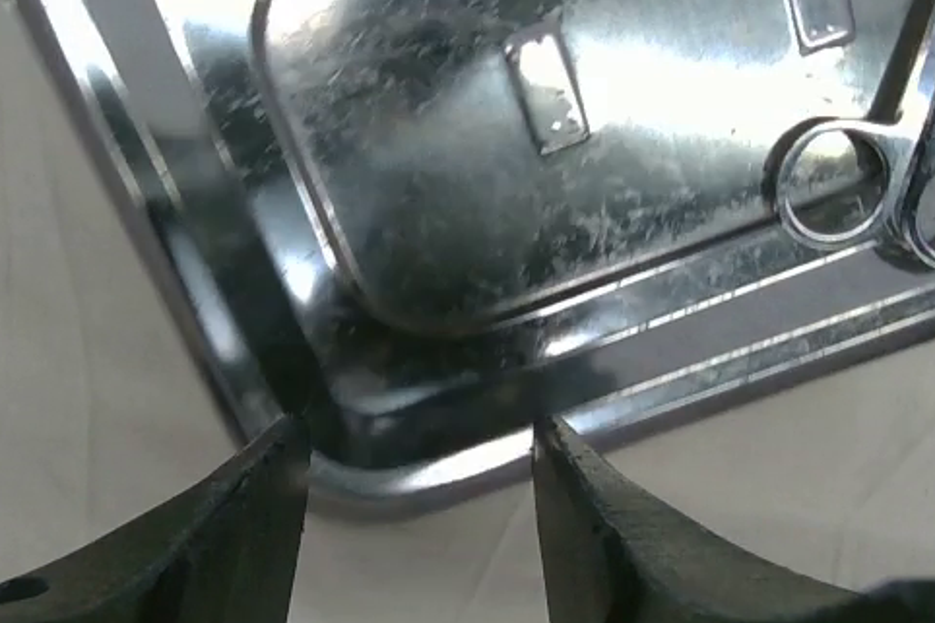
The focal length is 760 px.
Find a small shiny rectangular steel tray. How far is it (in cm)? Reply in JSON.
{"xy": [433, 101], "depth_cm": 16.2}
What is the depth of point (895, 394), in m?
0.19
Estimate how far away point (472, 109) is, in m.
0.16
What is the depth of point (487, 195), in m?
0.17
